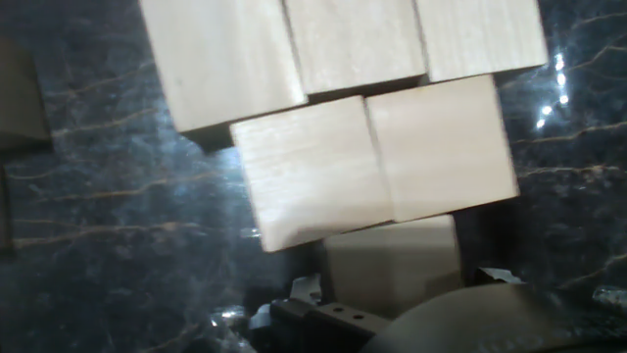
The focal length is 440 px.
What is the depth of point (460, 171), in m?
0.20
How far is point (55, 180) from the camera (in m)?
0.24
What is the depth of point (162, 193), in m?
0.24
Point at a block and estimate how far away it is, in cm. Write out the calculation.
Pixel: (306, 148)
Edges: (249, 189), (375, 154)
Apparent size = √((375 − 249)² + (189 − 154)²) = 131 px
True size ≈ 5.8 cm
Distance = focal length × true size ÷ apparent size = 440 × 5.8 ÷ 131 = 19.5 cm
